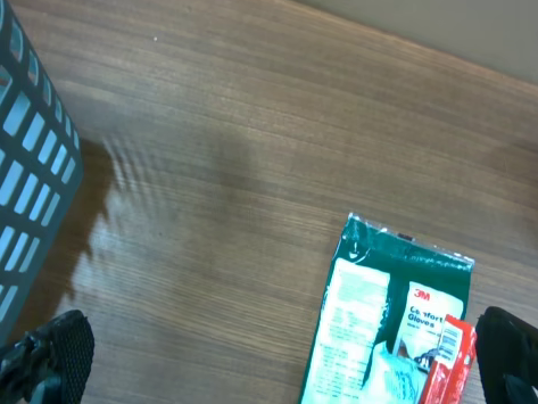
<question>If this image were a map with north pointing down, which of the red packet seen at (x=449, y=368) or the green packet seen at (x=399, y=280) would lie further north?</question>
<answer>the red packet</answer>
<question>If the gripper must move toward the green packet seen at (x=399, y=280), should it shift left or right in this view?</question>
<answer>right</answer>
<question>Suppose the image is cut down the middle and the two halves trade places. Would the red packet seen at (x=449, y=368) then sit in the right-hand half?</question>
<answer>no</answer>
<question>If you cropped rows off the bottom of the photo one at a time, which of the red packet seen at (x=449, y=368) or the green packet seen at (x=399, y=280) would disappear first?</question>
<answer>the red packet</answer>
